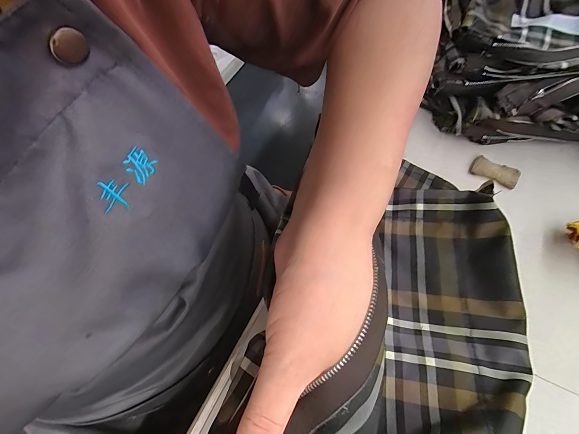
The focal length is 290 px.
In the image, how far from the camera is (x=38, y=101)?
124 millimetres

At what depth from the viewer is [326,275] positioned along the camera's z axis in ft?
0.431

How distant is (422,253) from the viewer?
0.881 feet

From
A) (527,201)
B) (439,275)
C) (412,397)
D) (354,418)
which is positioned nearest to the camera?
(354,418)

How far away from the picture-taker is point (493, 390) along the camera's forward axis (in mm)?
201

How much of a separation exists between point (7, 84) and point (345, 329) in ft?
0.562

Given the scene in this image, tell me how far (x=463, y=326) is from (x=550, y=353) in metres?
0.087

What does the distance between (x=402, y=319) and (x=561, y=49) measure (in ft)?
1.239

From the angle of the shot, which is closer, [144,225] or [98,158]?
[98,158]

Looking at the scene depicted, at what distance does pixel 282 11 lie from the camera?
18.4cm

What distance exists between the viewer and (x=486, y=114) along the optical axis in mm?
328

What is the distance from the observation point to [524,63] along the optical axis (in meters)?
0.327

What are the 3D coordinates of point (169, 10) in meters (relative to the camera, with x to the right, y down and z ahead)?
(-0.063, -0.108, 0.149)

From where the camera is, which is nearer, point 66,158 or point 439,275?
point 66,158

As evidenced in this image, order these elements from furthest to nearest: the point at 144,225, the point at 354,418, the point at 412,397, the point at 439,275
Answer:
the point at 439,275
the point at 412,397
the point at 144,225
the point at 354,418

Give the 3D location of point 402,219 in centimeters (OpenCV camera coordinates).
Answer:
(11.1, 0.3, 27.9)

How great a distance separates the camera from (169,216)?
17.6 cm

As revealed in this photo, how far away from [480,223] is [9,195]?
12.74 inches

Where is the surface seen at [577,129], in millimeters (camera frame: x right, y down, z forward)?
(335, -102, 331)

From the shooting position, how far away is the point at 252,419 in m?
0.124

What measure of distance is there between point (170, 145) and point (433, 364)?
23.9 cm

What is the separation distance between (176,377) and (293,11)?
0.323 m

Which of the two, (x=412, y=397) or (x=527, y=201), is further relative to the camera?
(x=527, y=201)
